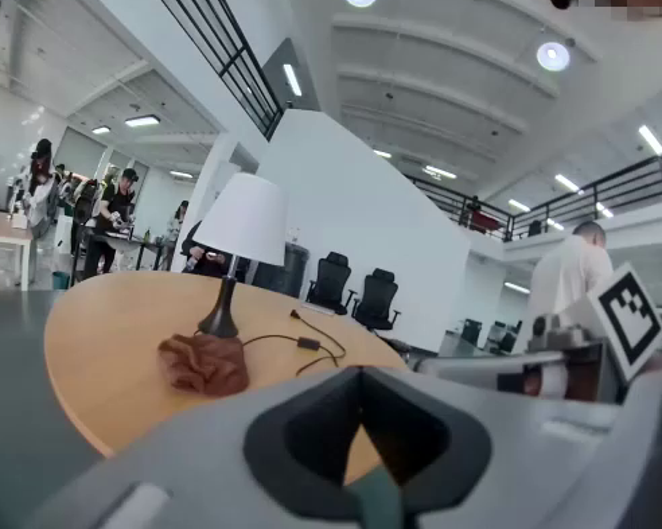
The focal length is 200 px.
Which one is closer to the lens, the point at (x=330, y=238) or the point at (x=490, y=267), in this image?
the point at (x=330, y=238)

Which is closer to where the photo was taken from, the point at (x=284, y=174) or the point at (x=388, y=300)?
the point at (x=388, y=300)

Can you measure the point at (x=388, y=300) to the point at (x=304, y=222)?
1.66 m

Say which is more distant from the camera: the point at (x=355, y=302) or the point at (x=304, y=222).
the point at (x=304, y=222)

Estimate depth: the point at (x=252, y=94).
2.66 m

